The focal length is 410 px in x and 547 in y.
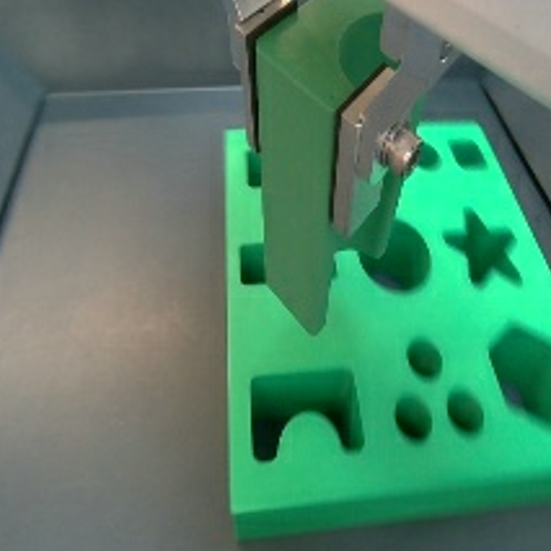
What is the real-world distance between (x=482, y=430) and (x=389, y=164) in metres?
0.173

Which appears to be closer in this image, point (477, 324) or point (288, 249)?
point (288, 249)

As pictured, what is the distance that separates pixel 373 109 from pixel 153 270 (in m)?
0.264

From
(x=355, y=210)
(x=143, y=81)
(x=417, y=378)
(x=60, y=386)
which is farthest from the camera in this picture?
(x=143, y=81)

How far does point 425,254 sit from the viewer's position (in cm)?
29.3

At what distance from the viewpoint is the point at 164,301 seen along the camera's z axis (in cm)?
32.0

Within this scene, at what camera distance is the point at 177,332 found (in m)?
0.308

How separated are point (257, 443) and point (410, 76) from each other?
0.702 feet

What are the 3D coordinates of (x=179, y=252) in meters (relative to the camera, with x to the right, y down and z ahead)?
(-0.081, -0.015, 0.343)

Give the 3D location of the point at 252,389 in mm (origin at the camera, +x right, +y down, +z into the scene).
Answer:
(-14, 51, 247)

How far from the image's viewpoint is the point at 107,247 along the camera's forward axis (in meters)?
0.343

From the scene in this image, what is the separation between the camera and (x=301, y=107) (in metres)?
0.117

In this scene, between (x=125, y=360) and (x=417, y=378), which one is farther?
(x=125, y=360)

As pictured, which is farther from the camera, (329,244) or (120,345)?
(120,345)

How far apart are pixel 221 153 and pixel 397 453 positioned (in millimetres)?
272

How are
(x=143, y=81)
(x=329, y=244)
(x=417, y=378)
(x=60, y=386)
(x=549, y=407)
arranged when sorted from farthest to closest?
(x=143, y=81), (x=60, y=386), (x=549, y=407), (x=417, y=378), (x=329, y=244)

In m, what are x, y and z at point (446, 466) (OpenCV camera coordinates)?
(0.093, 0.078, 0.218)

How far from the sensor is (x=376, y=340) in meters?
0.252

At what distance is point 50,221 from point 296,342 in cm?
24.2

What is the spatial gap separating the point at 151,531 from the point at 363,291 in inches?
6.79

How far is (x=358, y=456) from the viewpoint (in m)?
0.220

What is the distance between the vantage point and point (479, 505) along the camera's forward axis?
246mm

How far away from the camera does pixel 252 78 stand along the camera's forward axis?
128 mm
